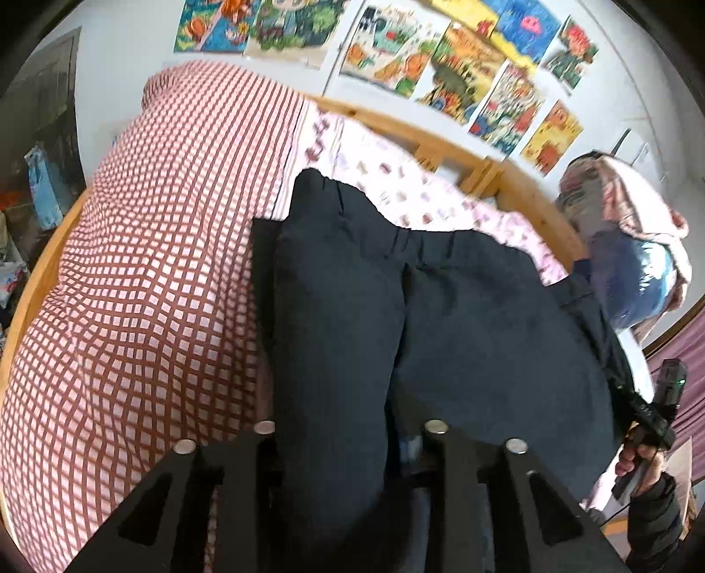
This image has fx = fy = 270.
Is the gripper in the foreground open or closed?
The gripper's jaws look open, with a gap between them.
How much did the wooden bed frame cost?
Can't tell from the photo.
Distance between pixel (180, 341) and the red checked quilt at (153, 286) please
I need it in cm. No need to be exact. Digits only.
4
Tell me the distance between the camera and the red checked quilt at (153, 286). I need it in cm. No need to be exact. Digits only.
15
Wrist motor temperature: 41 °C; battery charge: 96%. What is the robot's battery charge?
The battery charge is 96%.
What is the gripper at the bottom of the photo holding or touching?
Dark, almost black fabric.
